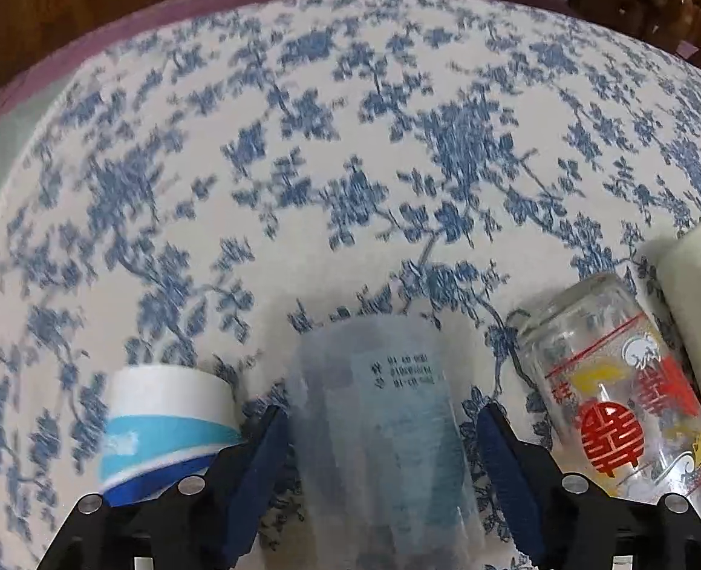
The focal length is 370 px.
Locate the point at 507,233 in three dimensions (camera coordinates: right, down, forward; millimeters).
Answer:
(83, -28, 185)

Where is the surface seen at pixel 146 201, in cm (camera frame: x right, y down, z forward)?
(-13.2, -5.6, 21.1)

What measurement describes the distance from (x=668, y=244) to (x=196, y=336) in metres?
0.290

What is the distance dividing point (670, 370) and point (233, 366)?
0.181 meters

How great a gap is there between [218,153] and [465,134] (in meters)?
0.160

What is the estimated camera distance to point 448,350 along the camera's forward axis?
0.160m

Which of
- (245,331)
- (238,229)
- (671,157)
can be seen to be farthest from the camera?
(671,157)

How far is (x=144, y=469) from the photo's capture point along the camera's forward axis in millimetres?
92

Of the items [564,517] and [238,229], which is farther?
[238,229]

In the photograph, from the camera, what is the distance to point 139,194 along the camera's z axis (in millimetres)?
214

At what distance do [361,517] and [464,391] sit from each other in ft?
0.276

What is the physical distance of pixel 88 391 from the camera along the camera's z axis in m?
0.159

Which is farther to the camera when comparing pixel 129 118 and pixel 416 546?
pixel 129 118

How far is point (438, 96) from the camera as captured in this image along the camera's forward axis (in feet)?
0.785

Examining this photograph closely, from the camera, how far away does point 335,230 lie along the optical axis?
19.0 centimetres

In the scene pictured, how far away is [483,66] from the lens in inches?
10.26

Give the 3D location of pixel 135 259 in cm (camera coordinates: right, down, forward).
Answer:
(-12.6, -1.7, 19.1)

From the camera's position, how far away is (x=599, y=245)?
18.0 centimetres

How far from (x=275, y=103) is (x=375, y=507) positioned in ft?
0.831

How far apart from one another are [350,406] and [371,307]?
0.080 meters

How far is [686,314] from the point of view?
12.9 centimetres

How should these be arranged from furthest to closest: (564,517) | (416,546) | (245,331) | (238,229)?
(238,229), (245,331), (416,546), (564,517)

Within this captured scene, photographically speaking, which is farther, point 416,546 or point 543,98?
point 543,98
